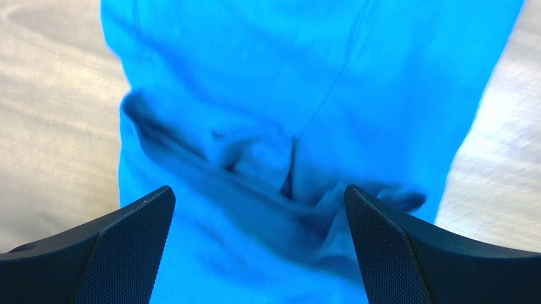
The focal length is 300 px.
**The surface at (386, 287) is it farther from camera than the surface at (502, 149)? True or false?**
false

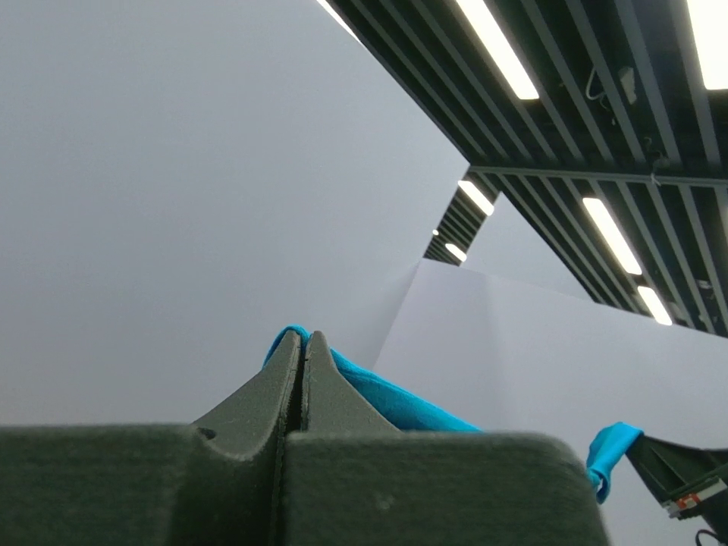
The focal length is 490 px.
**The surface at (309, 322) is it farther from camera than the surface at (252, 172)? True or false?**
true

